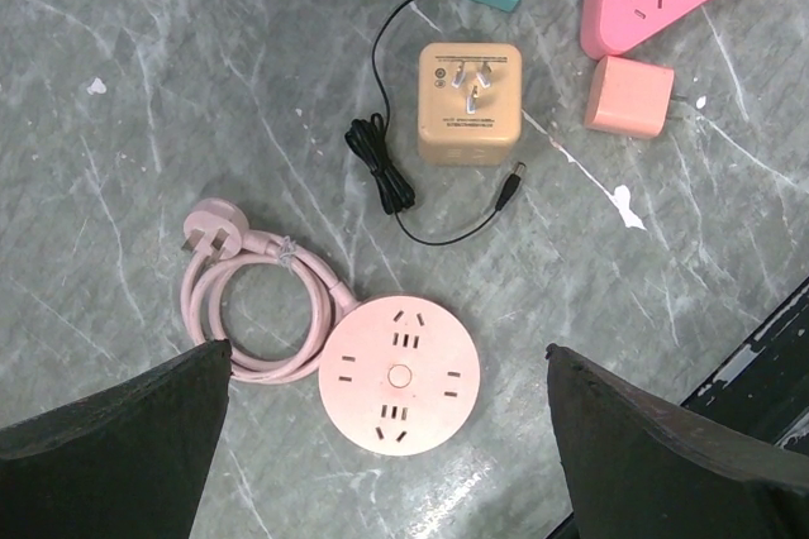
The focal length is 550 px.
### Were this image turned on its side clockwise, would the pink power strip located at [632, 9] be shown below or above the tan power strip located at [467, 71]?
below

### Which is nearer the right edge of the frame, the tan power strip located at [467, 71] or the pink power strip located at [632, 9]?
the pink power strip

